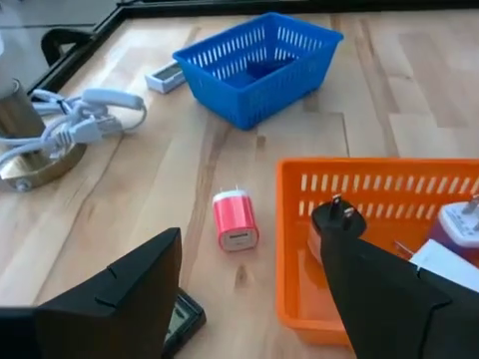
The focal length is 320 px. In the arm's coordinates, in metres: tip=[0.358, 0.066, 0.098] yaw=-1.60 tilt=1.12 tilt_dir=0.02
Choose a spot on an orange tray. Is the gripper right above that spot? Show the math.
Orange tray: pixel (397, 188)
Spot straight below the gripper: (260, 347)
Offset right in the picture ≈ 0.099 m
Offset up in the picture ≈ 0.085 m
Picture right, in the arm's axes = (cos(yaw), sin(yaw)) = (cos(-1.60), sin(-1.60)) = (-0.029, -1.000)
Picture up, in the arm's axes = (-sin(yaw), cos(yaw)) = (1.000, -0.029)
Move = offset right × picture right + offset up × picture up = 0.099 × (-0.029, -1.000) + 0.085 × (1.000, -0.029) = (0.082, -0.101) m
Target = tip + move = (0.358, 0.066) + (0.082, -0.101) = (0.440, -0.035) m
Length of the move = √(0.082² + (-0.101)²) = 0.130 m
Lined up (within 0.02 m)? 0.130 ≥ 0.02, so no
